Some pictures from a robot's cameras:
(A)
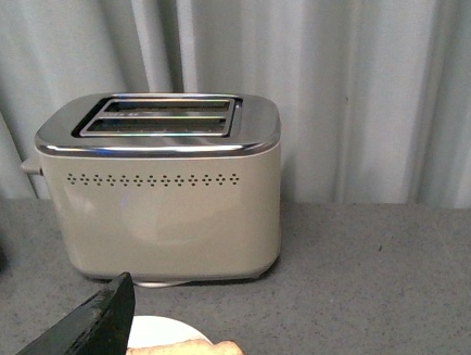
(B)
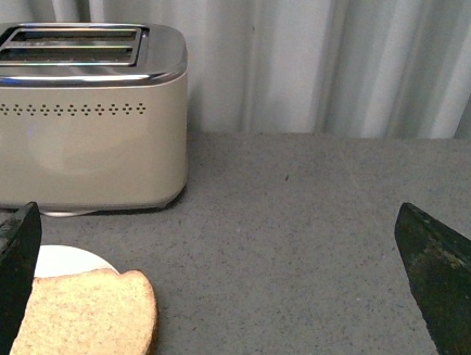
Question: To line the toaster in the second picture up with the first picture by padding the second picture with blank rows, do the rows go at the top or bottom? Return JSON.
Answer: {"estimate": "top"}

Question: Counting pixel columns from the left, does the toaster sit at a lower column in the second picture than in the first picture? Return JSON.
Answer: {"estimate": "yes"}

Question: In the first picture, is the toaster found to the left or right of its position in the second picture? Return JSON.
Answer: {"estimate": "right"}

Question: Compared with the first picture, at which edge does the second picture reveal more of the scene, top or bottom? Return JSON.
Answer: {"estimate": "bottom"}

